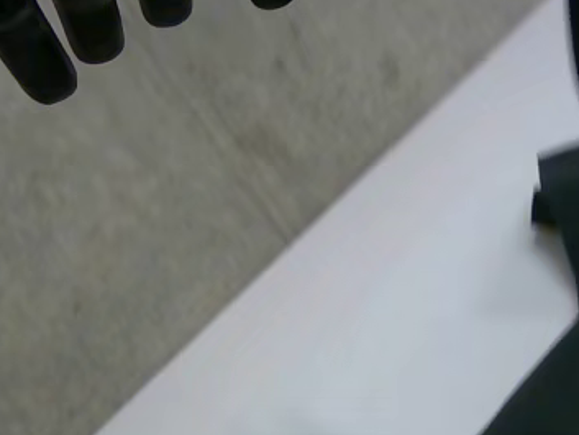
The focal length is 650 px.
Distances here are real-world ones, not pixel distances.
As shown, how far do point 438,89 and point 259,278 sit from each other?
0.319 m

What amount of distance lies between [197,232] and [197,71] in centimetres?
15.5

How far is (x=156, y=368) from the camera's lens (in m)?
0.617

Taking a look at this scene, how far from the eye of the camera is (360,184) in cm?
67.8

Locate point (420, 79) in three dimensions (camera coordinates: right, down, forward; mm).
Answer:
(151, -158, 750)

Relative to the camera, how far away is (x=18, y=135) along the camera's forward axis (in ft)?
1.782

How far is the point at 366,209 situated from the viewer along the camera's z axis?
0.624m

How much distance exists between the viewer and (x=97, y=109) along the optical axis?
0.579 metres

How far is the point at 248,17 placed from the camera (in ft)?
2.121

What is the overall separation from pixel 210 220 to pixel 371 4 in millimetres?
298

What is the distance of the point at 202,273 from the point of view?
0.637m

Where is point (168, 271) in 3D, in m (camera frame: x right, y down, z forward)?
(-0.117, 0.053, 0.620)

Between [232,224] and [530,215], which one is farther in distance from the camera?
[232,224]

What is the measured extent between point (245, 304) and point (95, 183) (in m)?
0.176

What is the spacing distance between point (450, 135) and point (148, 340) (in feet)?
1.184

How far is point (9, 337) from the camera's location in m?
0.550

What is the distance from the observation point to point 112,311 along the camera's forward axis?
23.47 inches

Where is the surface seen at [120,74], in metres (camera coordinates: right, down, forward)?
(-0.153, -0.129, 0.588)

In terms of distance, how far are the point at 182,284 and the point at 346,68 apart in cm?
29.1
